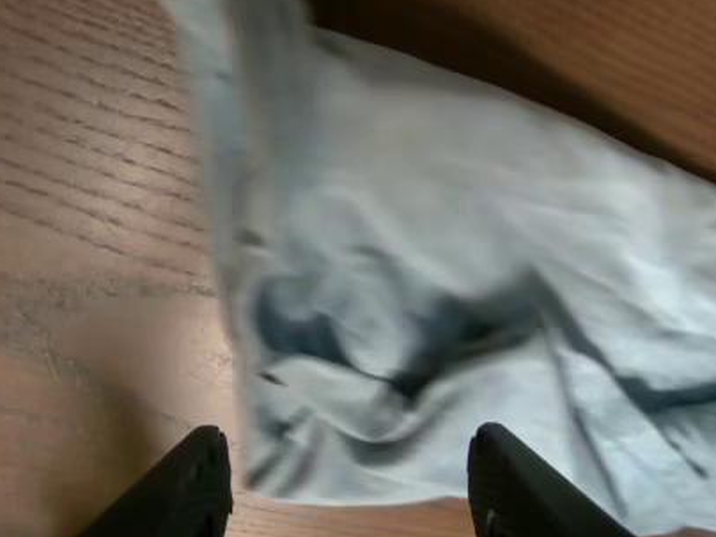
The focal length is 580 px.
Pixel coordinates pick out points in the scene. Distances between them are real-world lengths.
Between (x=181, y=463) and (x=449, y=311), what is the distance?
14.5 cm

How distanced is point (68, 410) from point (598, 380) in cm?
20.6

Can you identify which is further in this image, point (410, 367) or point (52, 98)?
point (410, 367)

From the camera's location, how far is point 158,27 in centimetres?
15.3

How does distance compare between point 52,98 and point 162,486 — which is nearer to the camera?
point 162,486

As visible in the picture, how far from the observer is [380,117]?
0.552 feet

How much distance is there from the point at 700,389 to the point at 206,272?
0.707 ft

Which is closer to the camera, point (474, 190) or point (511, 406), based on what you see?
point (474, 190)

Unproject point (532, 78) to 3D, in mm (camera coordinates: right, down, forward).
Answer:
(53, -58, 175)

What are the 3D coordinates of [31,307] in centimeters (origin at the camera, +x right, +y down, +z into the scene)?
(-11.0, 1.3, 19.2)

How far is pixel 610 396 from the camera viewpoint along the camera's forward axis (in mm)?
239

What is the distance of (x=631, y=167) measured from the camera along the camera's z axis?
0.188m

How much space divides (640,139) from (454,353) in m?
0.098

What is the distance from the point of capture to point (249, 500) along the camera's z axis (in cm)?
25.4

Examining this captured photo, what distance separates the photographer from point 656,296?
220 mm

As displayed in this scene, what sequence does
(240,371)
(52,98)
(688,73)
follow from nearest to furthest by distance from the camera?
1. (52,98)
2. (688,73)
3. (240,371)

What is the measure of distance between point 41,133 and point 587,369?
0.688ft

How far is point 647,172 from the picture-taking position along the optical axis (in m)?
0.190

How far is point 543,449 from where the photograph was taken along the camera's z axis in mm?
240

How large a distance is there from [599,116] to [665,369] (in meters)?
0.119

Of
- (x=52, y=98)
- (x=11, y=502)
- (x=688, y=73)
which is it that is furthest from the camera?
(x=11, y=502)

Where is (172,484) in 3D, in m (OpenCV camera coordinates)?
(-0.023, 0.027, 0.072)

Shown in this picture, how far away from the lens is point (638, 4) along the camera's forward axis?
6.60 inches
